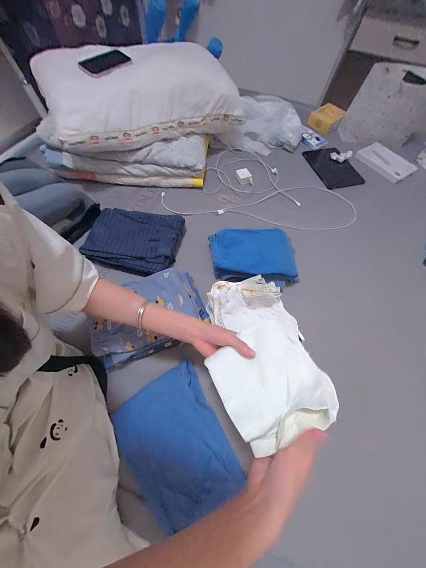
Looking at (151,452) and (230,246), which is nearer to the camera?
(151,452)

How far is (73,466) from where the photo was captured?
0.349 meters

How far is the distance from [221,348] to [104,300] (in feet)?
0.728

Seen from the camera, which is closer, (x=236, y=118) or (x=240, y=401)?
(x=240, y=401)

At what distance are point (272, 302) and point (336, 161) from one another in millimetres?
843

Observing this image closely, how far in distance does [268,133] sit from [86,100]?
79.0cm

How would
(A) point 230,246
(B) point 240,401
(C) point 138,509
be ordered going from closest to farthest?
(B) point 240,401 → (C) point 138,509 → (A) point 230,246

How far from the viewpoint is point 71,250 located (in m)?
0.301

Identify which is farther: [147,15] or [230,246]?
[147,15]

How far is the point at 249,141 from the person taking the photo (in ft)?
2.941

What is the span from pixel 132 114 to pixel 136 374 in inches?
32.44

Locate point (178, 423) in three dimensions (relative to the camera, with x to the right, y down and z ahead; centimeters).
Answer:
(-7.3, 29.2, 42.2)

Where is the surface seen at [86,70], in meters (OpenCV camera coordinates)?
(-0.408, -0.688, 0.648)

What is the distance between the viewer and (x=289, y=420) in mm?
281

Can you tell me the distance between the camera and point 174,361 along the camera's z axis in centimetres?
49.8

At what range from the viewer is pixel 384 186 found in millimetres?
843

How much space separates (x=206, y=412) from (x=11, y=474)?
333 millimetres

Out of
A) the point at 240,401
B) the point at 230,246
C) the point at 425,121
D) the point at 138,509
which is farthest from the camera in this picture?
the point at 425,121

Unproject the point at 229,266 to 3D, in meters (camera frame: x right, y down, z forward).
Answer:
(0.047, -0.049, 0.564)

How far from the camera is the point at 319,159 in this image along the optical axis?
0.932 metres

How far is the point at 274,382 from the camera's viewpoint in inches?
12.57

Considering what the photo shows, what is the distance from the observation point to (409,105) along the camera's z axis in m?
0.854

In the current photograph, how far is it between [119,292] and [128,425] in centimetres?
29.0
